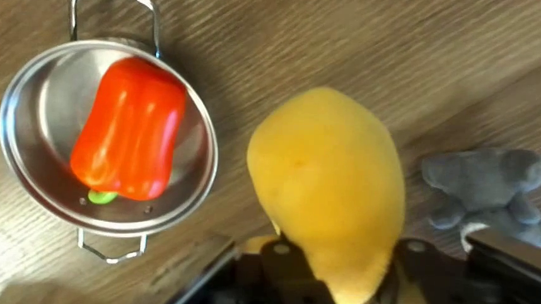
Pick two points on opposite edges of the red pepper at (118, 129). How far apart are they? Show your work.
Real span: about 3.9 cm
Endpoints: (85, 122), (175, 142)
Span in the image = sqrt((175 - 85)^2 + (142 - 122)^2) = 92 px
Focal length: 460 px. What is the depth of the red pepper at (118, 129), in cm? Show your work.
Distance from the camera = focal length * real span / span in the image = 460 * 3.9 / 92 = 19.5 cm
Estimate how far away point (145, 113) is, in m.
0.197
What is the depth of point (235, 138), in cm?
23.8
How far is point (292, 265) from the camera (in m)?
0.120
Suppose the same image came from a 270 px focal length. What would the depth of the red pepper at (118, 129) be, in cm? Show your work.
Distance from the camera = focal length * real span / span in the image = 270 * 3.9 / 92 = 11.4 cm
